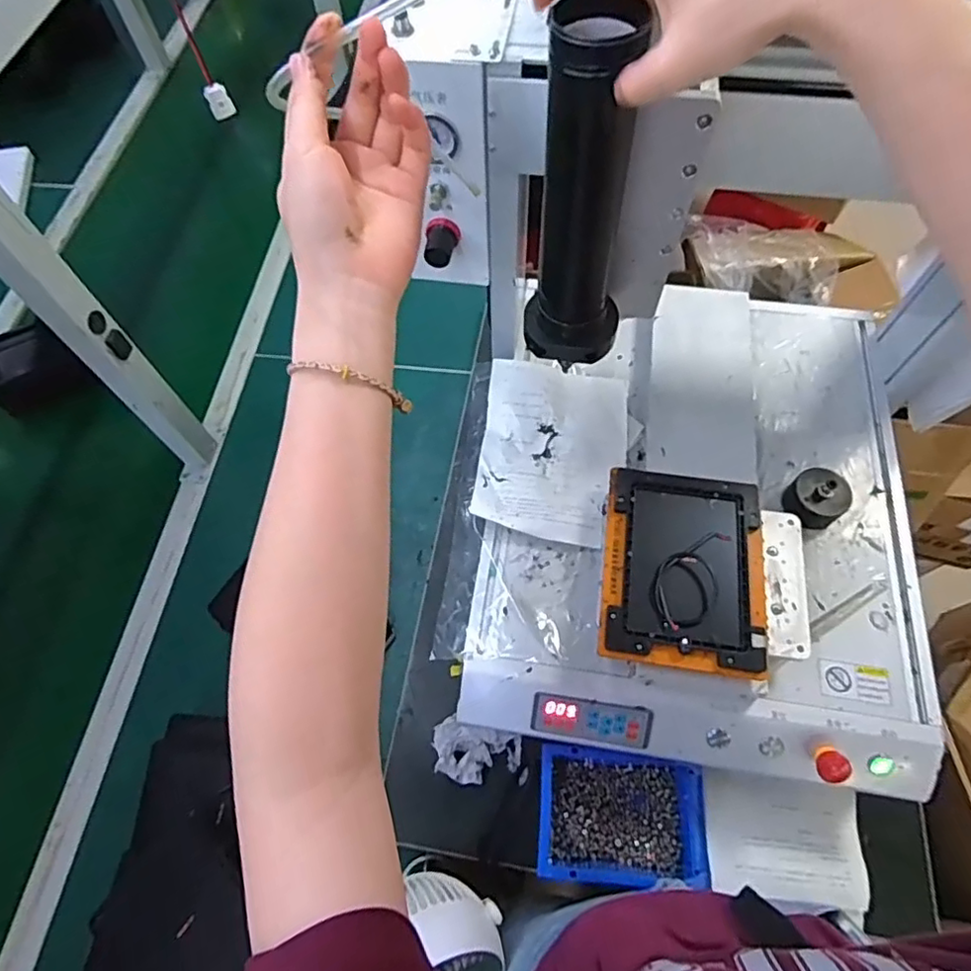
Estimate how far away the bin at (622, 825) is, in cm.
62.4
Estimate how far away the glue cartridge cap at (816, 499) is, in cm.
63.9
